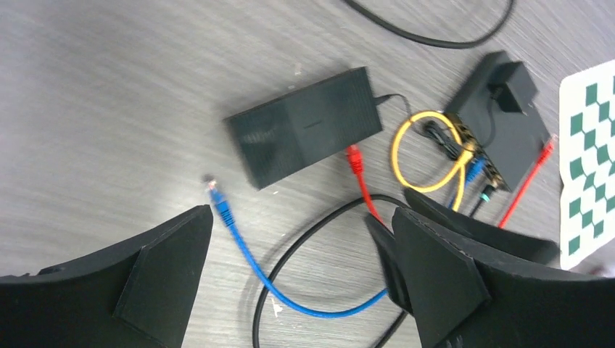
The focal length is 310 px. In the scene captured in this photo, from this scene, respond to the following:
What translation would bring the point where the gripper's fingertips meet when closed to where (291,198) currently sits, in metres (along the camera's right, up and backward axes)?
(-0.013, -0.005, -0.167)

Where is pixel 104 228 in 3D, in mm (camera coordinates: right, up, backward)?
(-166, -43, -253)

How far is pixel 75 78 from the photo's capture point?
0.748 ft

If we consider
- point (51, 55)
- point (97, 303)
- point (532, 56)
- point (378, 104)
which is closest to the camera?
point (97, 303)

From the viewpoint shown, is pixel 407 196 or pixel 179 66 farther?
pixel 407 196

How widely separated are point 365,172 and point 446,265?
0.839 feet

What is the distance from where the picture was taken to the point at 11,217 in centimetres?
22.8

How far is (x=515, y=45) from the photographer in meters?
0.406

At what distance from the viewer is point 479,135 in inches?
14.59

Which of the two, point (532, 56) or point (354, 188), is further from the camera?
point (532, 56)

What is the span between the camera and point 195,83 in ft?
0.857

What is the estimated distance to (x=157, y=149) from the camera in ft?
0.849

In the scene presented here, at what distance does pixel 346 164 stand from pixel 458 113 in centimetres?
14.5

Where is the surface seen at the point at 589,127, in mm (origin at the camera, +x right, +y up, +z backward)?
(462, 77, -507)

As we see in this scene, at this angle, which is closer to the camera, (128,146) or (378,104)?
(128,146)

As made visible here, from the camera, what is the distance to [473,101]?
0.358m

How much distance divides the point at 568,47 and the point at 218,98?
0.504m

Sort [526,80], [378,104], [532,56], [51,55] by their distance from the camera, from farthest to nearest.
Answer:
[532,56] > [526,80] > [378,104] > [51,55]

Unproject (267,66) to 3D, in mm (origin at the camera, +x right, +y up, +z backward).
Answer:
(-36, 98, -283)

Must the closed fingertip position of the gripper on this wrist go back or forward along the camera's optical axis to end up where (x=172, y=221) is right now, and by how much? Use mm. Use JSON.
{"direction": "back", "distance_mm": 30}

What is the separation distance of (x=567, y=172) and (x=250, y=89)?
0.531 meters

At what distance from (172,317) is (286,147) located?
18.7 centimetres

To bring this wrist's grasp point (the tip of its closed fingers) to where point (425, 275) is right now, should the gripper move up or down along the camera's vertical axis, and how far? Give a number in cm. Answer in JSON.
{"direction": "down", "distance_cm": 1.7}

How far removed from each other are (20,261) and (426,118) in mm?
404

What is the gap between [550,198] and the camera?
0.500 metres

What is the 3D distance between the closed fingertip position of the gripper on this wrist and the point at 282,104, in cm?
14.3

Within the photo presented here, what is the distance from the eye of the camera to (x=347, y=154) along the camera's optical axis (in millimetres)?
320
